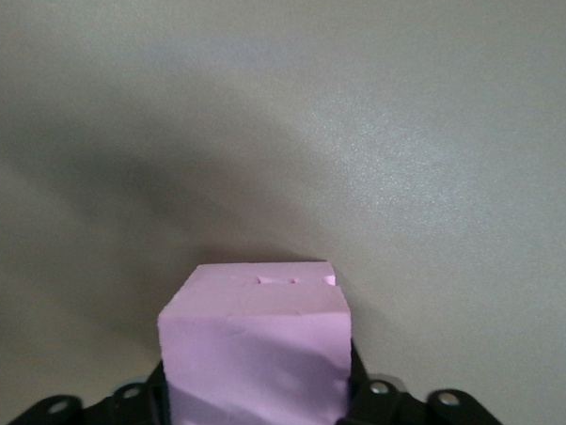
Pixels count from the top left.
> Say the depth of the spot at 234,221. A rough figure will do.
Roughly 0.17 m.
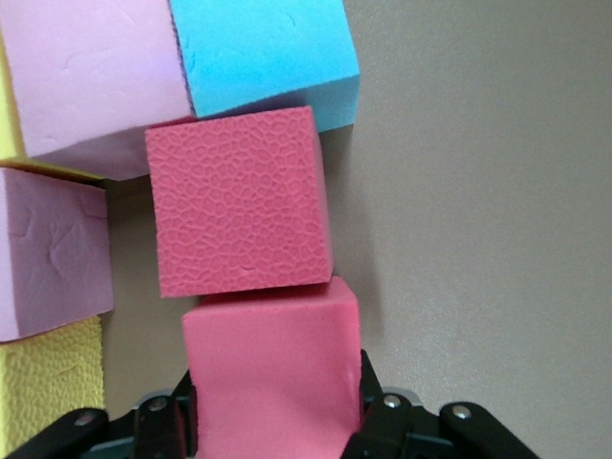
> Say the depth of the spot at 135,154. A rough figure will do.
Roughly 0.16 m.
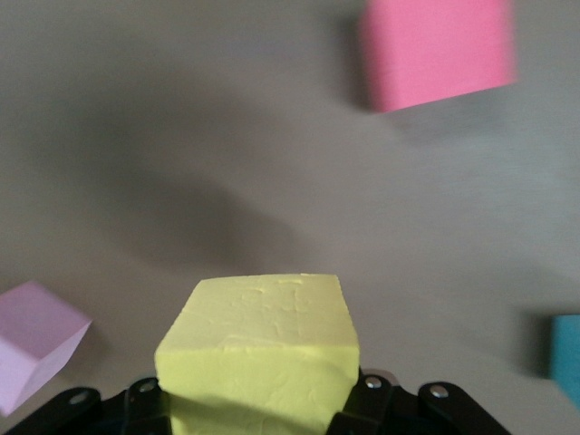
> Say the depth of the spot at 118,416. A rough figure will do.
Roughly 0.10 m.
